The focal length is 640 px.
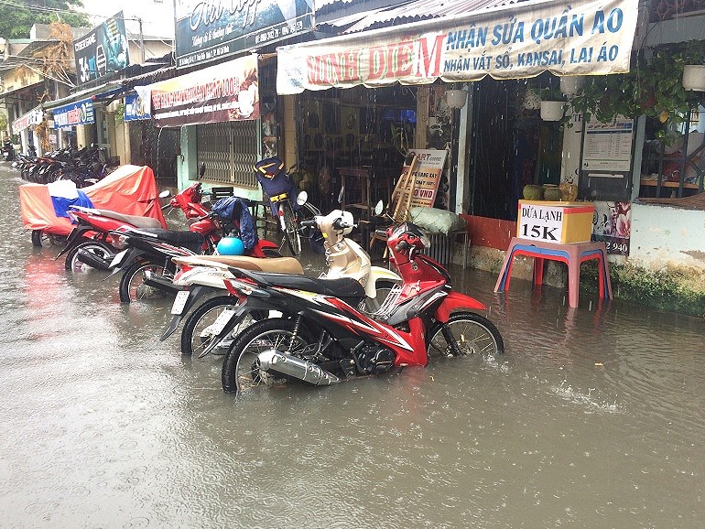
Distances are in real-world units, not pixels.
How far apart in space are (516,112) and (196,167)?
9945 millimetres

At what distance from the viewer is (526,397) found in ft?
14.0

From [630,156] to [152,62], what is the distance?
16.0 metres

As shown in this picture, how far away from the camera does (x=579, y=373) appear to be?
471 centimetres

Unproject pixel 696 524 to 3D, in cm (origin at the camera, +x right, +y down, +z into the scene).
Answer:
(155, 117, 286)

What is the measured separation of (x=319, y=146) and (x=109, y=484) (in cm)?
926

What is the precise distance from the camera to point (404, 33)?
19.2 ft

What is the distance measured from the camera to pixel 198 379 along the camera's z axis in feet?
15.2

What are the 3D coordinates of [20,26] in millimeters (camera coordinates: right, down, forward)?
(-21677, -15579, 41563)

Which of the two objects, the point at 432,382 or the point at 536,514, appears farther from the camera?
the point at 432,382

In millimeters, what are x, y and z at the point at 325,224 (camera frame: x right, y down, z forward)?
(-218, -321, 5129)

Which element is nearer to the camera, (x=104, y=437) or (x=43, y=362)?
(x=104, y=437)

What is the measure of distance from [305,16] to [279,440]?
7.66 meters

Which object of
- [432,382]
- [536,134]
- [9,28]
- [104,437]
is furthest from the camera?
[9,28]

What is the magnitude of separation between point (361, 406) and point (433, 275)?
131 cm

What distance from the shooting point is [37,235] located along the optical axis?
10.1 metres

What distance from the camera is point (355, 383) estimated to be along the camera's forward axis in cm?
450

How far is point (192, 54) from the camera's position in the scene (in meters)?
13.9

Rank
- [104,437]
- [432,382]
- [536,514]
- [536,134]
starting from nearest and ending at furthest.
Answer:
[536,514]
[104,437]
[432,382]
[536,134]

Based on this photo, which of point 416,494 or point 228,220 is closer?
point 416,494

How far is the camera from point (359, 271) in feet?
17.0

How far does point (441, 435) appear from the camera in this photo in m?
3.72

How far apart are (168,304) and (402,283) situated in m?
2.94
